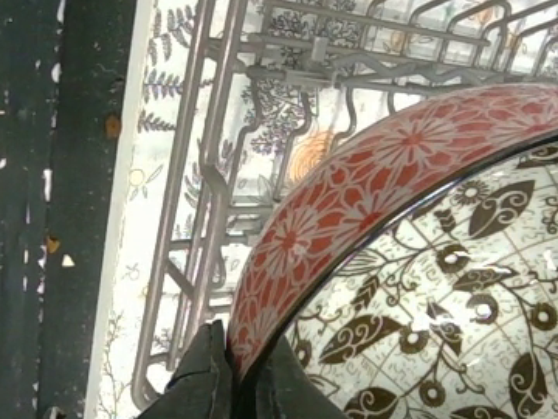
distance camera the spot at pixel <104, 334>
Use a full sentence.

In camera coordinates, the spot at pixel <104, 334> has a depth of 0.337 m.

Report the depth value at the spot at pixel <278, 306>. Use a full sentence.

The depth at the spot at pixel <278, 306> is 0.111 m.

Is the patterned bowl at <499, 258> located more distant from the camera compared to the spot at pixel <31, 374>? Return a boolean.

False

